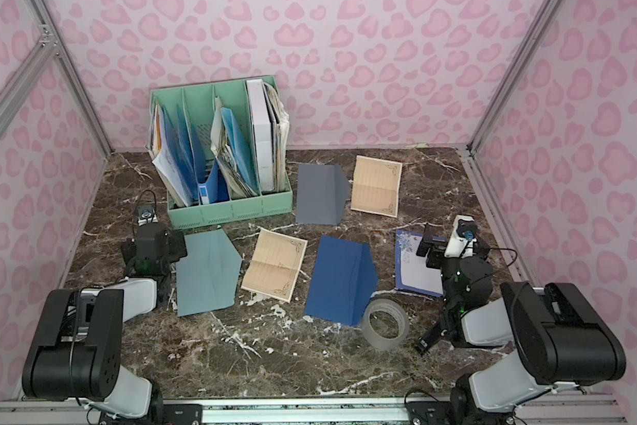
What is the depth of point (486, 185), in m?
1.19
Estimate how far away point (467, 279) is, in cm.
69.9
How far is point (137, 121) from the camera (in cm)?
118.7
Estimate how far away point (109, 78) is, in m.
1.07
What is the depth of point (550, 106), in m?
0.95
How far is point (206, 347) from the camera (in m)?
0.85
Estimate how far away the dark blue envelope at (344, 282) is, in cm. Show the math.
Real size ~ 15.5 cm
Endpoints: (312, 275), (375, 288)
Apparent size = sqrt((375 - 312)**2 + (288 - 275)**2) = 64 px
Focal length ~ 380 px
Distance from the camera = focal length * real size / apparent size = 380 * 15.5 / 64 = 92.0 cm
